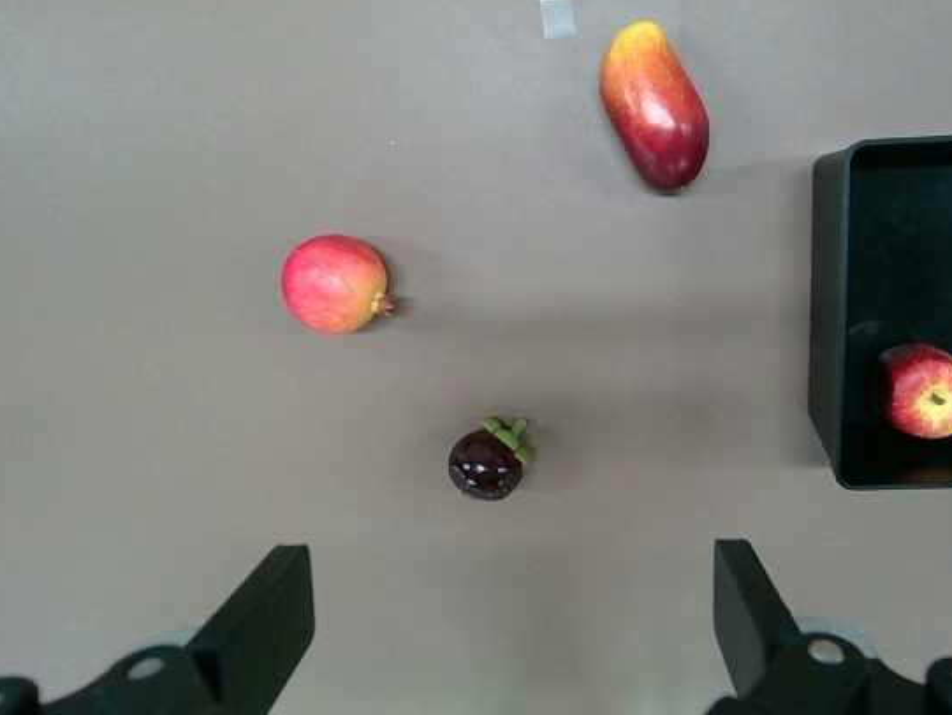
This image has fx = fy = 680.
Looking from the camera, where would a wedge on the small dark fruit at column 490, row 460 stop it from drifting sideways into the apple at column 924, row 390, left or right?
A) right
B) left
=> A)
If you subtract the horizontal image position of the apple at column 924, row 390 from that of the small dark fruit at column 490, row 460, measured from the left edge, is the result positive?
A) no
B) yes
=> A)
